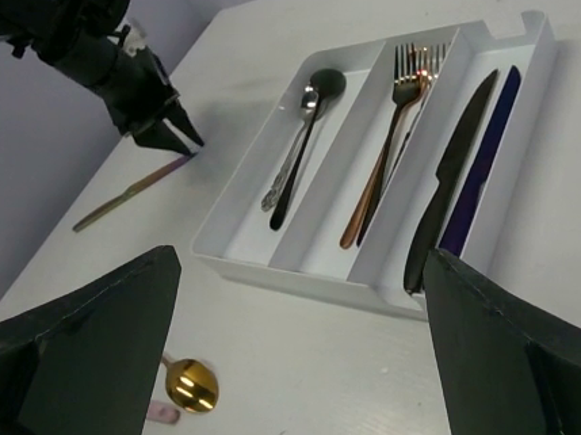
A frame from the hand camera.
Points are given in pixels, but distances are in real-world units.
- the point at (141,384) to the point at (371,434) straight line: 235 millimetres
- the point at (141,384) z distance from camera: 126 millimetres
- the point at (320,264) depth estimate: 430 millimetres
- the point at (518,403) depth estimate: 80 millimetres
